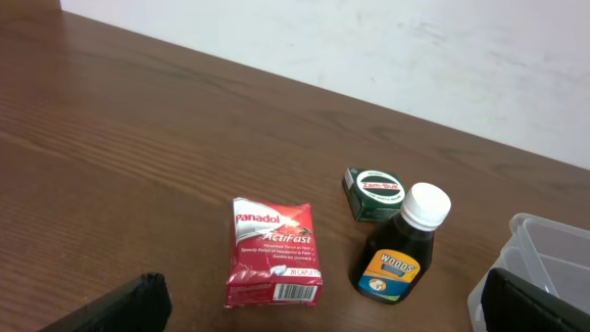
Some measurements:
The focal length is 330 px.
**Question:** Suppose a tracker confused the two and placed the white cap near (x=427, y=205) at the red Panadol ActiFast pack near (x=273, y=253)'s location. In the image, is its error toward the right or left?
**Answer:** Left

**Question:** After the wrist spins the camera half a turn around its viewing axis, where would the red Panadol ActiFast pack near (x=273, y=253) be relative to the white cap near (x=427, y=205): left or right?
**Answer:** Right

